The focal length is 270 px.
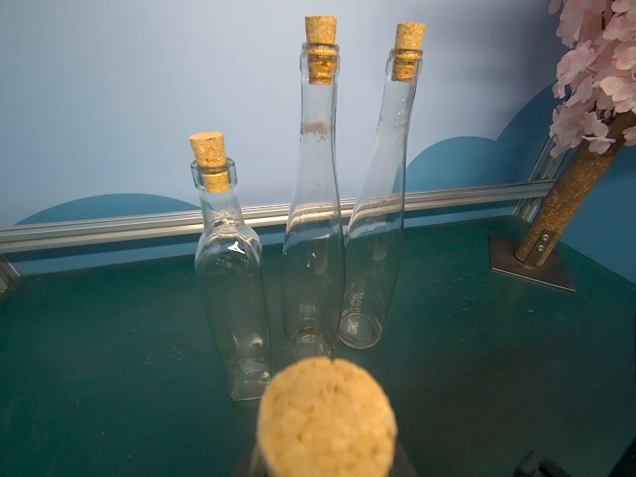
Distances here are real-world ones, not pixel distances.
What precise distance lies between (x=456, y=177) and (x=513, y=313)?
0.338 m

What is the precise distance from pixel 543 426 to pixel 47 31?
755 millimetres

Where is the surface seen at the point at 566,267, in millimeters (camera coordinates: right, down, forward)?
(522, 58, 551)

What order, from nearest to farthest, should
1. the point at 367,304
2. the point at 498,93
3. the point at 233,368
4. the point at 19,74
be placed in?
the point at 233,368
the point at 367,304
the point at 19,74
the point at 498,93

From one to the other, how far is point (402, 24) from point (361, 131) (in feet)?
1.073

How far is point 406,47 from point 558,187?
1.464ft

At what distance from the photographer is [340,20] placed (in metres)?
0.443

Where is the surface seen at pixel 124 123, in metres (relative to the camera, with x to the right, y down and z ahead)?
(-0.297, -0.163, 0.425)

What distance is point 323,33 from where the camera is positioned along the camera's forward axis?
187 mm

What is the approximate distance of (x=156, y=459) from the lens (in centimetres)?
25.4

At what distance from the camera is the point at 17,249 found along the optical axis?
41.0cm

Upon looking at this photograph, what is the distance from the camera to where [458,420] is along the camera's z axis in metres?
0.297

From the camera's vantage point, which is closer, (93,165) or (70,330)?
(70,330)

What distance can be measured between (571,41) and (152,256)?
2.548 feet

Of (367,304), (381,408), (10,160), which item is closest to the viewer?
(381,408)

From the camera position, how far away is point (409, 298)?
1.495ft

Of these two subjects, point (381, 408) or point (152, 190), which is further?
point (152, 190)

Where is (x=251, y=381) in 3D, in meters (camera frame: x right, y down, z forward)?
(-0.074, 0.149, 0.285)

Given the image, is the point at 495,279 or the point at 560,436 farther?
the point at 495,279

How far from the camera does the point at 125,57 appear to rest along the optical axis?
390 mm

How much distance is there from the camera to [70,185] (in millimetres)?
443

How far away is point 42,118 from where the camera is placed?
39.5 centimetres

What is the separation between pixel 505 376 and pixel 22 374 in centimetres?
61.8
